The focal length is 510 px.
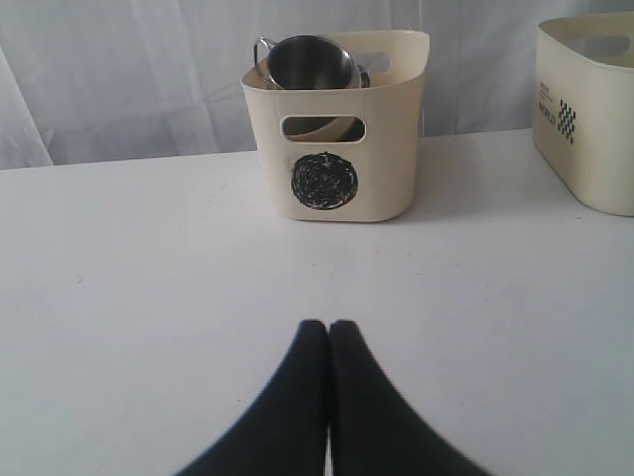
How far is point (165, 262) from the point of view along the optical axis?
1.645 feet

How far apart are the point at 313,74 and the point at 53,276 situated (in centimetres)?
31.8

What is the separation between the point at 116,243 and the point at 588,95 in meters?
0.48

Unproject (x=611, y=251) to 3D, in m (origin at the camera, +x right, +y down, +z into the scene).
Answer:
(0.255, 0.011, 0.449)

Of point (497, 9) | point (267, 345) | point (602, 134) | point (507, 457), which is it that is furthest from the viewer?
point (497, 9)

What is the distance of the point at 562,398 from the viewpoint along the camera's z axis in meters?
0.32

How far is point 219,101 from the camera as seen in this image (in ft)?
2.50

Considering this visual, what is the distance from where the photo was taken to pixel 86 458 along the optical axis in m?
0.32

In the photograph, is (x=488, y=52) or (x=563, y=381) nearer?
(x=563, y=381)

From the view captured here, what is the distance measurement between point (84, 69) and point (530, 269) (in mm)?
655

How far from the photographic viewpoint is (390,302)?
0.42 m

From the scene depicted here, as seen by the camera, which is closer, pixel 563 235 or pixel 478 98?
pixel 563 235

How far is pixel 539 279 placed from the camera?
42.5 centimetres

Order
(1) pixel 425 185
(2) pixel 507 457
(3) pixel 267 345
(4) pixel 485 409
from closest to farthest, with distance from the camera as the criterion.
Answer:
(2) pixel 507 457
(4) pixel 485 409
(3) pixel 267 345
(1) pixel 425 185

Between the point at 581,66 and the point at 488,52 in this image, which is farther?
the point at 488,52

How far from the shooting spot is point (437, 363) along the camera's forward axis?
35.7 centimetres

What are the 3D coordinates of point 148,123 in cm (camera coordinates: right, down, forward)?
(-25.6, -17.4, 78.2)

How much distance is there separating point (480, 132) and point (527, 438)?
22.07 inches

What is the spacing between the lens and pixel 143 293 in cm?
46.2

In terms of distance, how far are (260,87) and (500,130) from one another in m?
0.36

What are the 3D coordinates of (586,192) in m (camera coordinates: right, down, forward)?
(0.263, -0.045, 0.505)

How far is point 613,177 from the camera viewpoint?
0.47 metres

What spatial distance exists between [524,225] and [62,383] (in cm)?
41.4
